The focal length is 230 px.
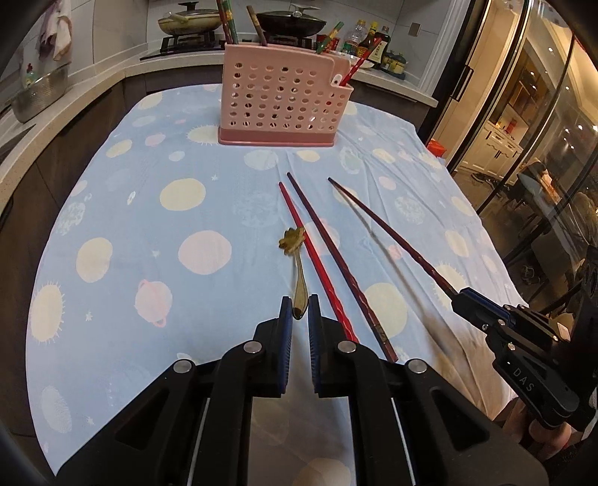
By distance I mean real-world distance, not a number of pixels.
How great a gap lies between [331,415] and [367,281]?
0.126 metres

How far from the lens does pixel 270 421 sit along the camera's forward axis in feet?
0.408

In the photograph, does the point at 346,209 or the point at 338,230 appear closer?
the point at 338,230

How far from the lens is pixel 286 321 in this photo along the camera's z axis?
0.337 feet

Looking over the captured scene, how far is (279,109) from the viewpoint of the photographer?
27.4cm

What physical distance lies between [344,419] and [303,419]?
0.103 ft

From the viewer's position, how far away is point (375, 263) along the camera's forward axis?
0.226 meters

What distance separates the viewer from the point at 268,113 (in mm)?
276

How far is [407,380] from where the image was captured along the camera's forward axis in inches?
2.41

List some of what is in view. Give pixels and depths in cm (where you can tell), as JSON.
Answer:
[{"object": "metal bowl", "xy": [37, 97]}, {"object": "red chopstick", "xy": [314, 257], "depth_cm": 21.4}, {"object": "pink perforated utensil holder", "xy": [280, 93], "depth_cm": 25.3}, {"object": "dark chopstick", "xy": [336, 257], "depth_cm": 21.8}, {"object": "small brass spoon", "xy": [295, 254], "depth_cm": 21.2}]

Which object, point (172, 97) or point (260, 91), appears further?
point (172, 97)

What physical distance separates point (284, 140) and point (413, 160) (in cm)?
26.5

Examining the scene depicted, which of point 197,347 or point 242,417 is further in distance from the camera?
point 197,347

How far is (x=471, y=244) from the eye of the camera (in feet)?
0.958

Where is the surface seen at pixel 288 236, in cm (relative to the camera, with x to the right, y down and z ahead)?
(-1.0, -0.6, 21.6)

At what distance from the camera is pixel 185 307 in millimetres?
161

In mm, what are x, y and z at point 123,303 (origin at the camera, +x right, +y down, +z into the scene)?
(-147, 51, 146)

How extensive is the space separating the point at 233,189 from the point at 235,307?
0.441 feet
